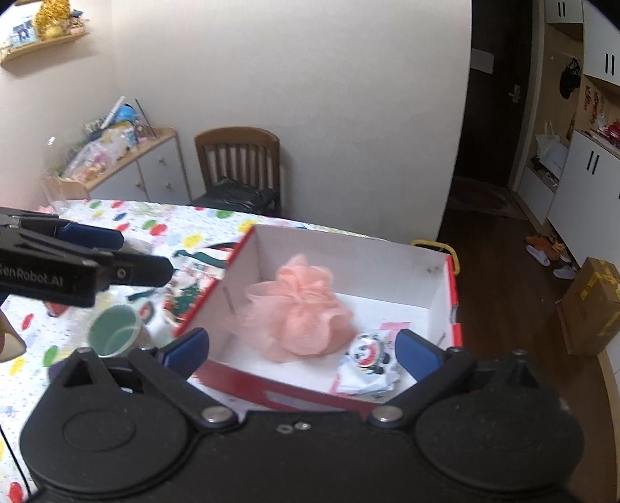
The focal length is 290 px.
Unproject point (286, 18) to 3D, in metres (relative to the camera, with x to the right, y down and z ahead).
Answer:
(-0.069, -0.949, 0.809)

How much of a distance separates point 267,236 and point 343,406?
26.2 cm

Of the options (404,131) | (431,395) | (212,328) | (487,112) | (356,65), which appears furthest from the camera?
(487,112)

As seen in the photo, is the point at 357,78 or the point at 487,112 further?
the point at 487,112

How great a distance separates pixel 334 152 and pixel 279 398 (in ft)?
3.591

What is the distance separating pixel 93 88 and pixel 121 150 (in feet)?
1.625

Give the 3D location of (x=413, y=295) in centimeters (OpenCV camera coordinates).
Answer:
(16.1, 4.6, 40.2)

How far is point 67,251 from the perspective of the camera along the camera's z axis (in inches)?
3.95

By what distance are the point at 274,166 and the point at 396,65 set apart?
2.116 feet

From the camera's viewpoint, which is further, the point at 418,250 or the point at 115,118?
the point at 115,118

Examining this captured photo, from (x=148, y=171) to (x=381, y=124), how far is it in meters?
1.011

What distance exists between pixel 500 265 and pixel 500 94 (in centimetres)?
168.4

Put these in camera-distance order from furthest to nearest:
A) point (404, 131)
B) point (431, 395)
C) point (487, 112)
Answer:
point (487, 112)
point (404, 131)
point (431, 395)

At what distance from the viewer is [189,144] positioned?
1.267 meters

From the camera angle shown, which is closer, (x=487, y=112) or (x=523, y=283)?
(x=523, y=283)

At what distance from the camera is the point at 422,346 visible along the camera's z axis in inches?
4.16

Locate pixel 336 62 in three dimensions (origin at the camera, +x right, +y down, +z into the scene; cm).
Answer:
(12.4, -77.2, 90.3)

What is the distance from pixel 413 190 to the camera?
3.878 ft

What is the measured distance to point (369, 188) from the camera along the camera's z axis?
122.9cm

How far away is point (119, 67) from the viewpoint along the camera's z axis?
1003 millimetres

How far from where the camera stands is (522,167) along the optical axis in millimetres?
2093

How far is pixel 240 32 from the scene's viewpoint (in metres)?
0.871

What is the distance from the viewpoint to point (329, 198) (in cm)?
131.1
